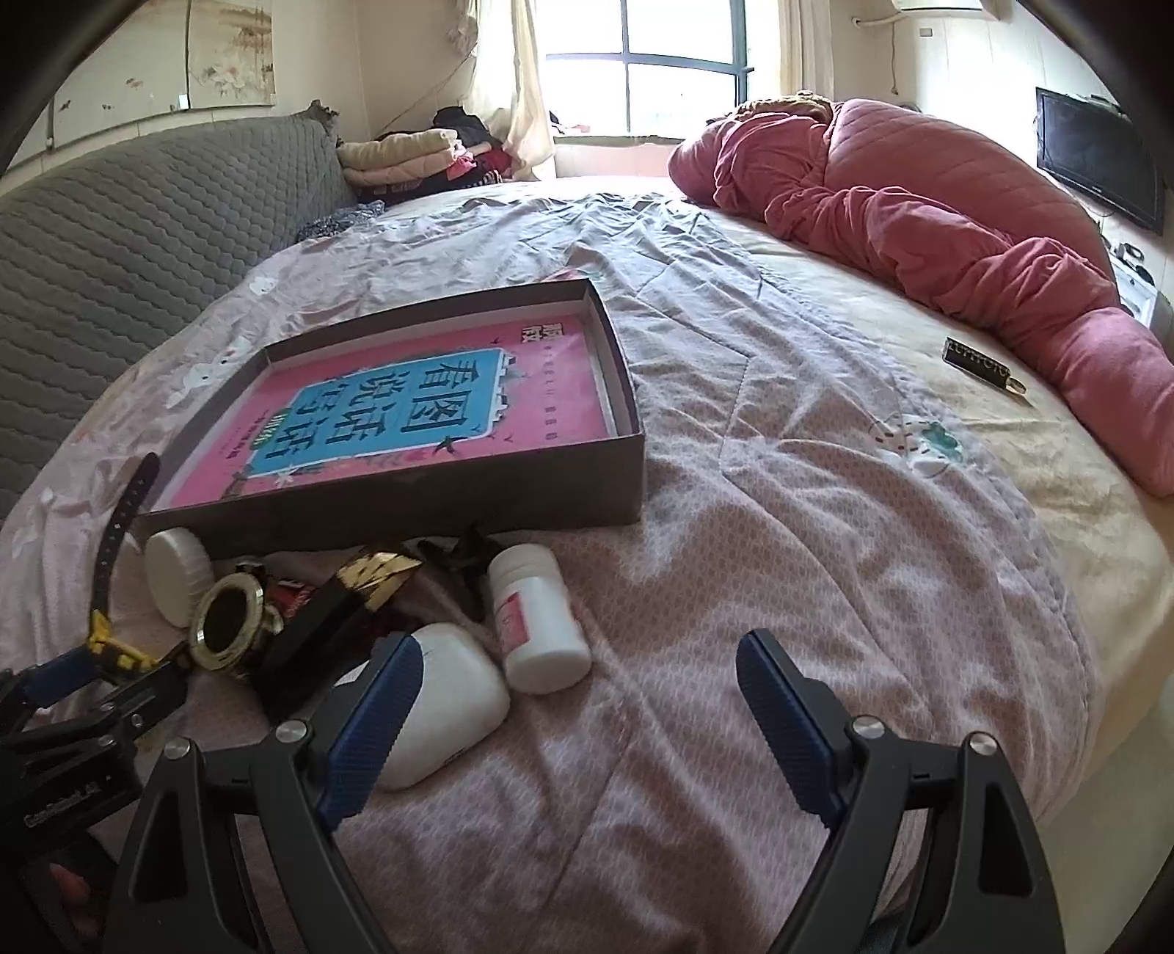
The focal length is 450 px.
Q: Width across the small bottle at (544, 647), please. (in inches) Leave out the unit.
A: 0.9
